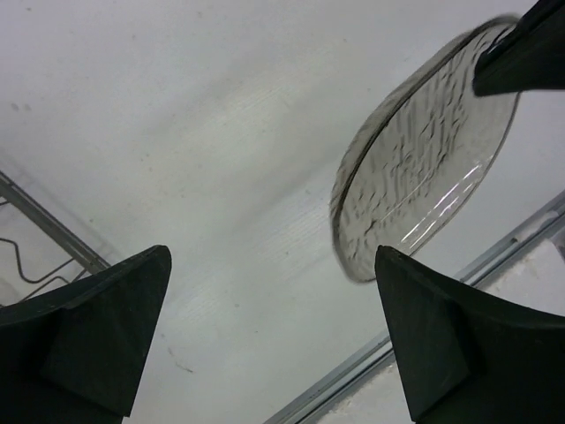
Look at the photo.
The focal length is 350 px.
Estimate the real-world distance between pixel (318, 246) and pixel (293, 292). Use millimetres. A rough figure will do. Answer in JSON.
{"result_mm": 64}

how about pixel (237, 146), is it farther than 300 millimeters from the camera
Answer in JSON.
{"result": true}

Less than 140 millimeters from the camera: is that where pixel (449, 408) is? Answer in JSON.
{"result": true}

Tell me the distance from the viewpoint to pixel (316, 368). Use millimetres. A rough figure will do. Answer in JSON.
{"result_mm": 435}

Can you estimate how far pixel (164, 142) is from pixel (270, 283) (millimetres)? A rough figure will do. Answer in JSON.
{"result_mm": 203}

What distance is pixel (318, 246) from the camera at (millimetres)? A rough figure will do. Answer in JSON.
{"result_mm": 422}

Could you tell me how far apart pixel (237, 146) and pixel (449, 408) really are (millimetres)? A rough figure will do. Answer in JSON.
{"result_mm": 349}

